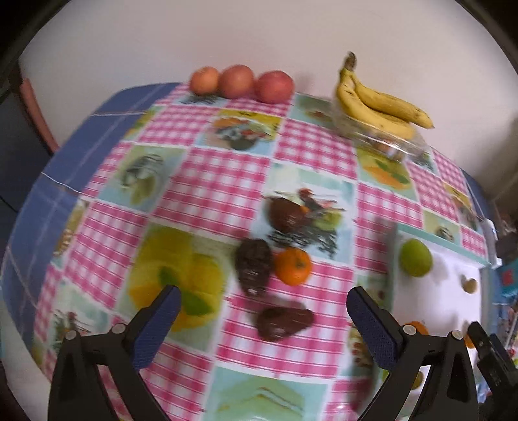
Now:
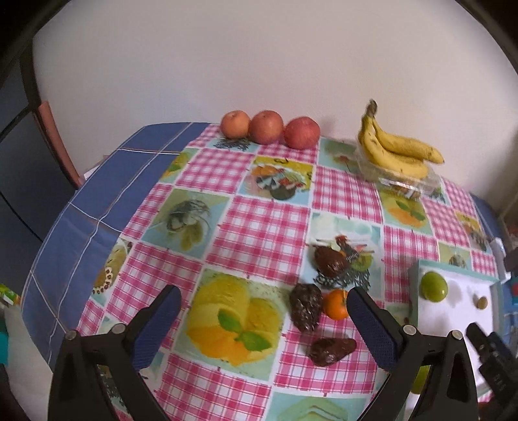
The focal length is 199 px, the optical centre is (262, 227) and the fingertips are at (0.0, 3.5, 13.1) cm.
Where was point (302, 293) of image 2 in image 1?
[247, 249]
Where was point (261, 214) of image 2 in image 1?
[217, 164]
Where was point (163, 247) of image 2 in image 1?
[116, 203]
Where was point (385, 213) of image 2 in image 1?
[360, 170]
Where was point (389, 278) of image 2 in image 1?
[361, 241]
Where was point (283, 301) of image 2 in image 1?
[228, 259]
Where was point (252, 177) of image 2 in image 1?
[213, 129]
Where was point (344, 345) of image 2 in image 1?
[297, 317]
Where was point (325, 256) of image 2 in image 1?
[282, 208]
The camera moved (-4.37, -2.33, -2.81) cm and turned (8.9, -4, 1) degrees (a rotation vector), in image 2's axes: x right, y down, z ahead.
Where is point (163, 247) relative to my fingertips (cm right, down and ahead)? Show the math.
In image 1: (116, 203)
Lens distortion: too large to triangulate
Depth ~ 26.5 cm
Right of the camera ~ -14.4 cm
Down from the camera ~ 2.8 cm
Offset = (right, down, depth) - fingertips = (-14.4, 2.8, 26.5) - (0.0, 3.5, 13.1) = (-14.4, -0.7, 13.4) cm
Would the fingertips close on that exact spot? no
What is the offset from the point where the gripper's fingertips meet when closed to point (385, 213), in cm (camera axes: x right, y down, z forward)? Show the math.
In image 1: (360, 170)
Lens distortion: too large to triangulate
Depth ~ 28.9 cm
Right of the camera ~ 20.7 cm
Down from the camera ~ -2.3 cm
Offset = (right, down, depth) - fingertips = (20.7, -2.3, 28.9) - (0.0, 3.5, 13.1) = (20.7, -5.8, 15.8) cm
Would the fingertips close on that exact spot? no
